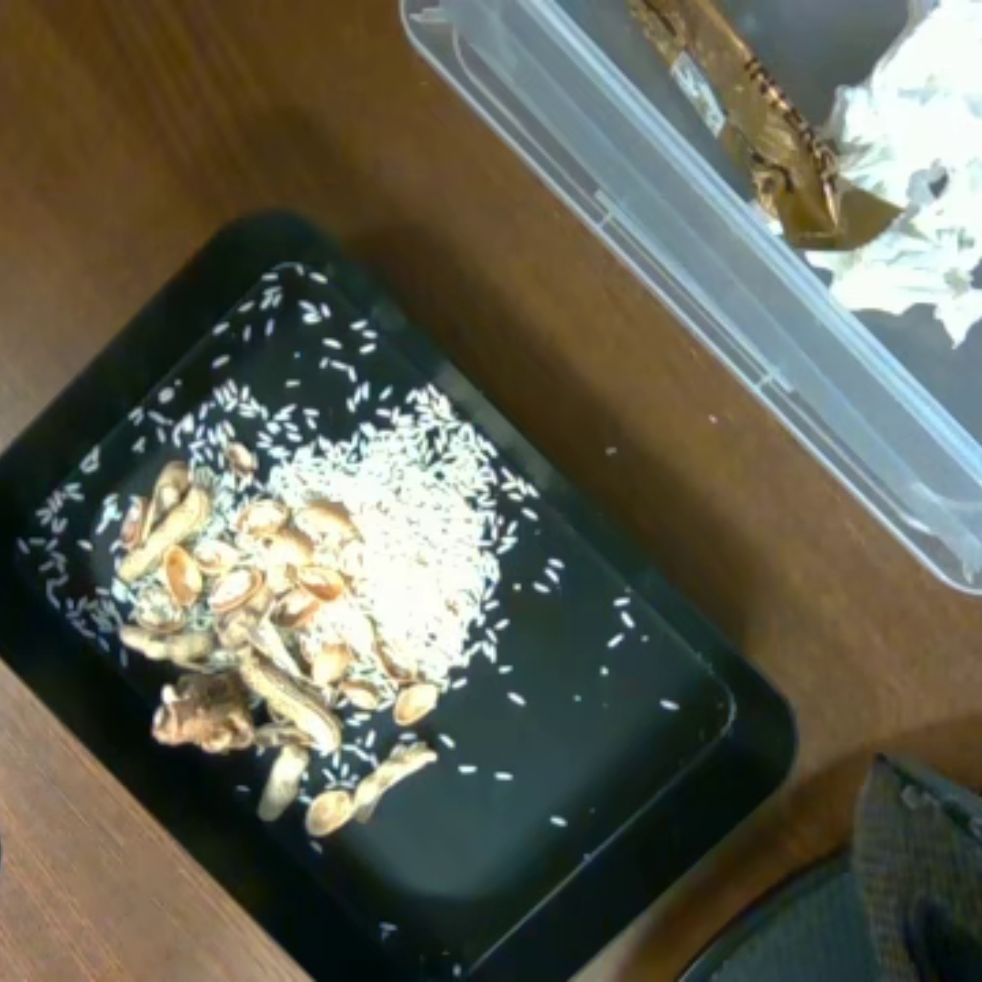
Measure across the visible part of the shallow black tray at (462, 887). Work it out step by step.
Physical size ≈ 27.3 cm
Edge pixels: (85, 368), (629, 920)
Apparent size = √((629 - 85)² + (920 - 368)²) = 775 px
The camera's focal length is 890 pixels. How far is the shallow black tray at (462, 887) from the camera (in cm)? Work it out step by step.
Depth = focal length · physical size / apparent size = 890 · 27.3 / 775 = 31.4 cm
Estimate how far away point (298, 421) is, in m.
0.342
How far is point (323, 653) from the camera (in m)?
0.337
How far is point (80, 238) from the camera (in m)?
0.349
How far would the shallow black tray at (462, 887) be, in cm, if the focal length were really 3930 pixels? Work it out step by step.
Depth = focal length · physical size / apparent size = 3930 · 27.3 / 775 = 138.4 cm
